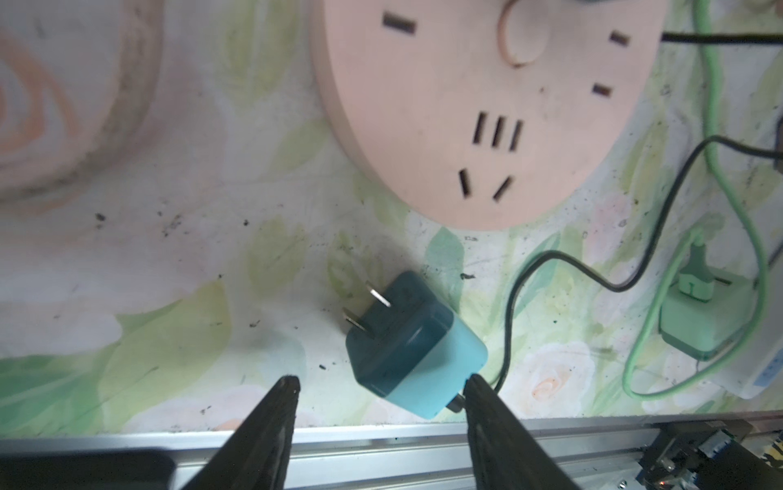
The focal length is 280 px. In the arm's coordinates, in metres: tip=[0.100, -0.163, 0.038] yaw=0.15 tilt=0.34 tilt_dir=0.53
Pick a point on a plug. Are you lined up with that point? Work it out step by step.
Plug: pixel (417, 353)
Going straight down, the gripper lands at: (376, 386)
Error right in the picture ≈ 0.016 m
Error up in the picture ≈ 0.010 m
Picture right, in the arm's axes = (cos(yaw), sin(yaw)) = (cos(0.15), sin(0.15)) = (0.989, 0.149)
Picture up, in the arm's axes = (-sin(yaw), cos(yaw)) = (-0.149, 0.989)
Move = error right * picture right + error up * picture up = 0.016 * (0.989, 0.149) + 0.010 * (-0.149, 0.989) = (0.014, 0.012) m
New position = tip + move = (0.100, -0.163) + (0.014, 0.012) = (0.114, -0.151) m
Distance to move = sqrt(0.014^2 + 0.012^2) = 0.018 m
Lined up (within 0.02 m)? 0.018 < 0.02, so yes
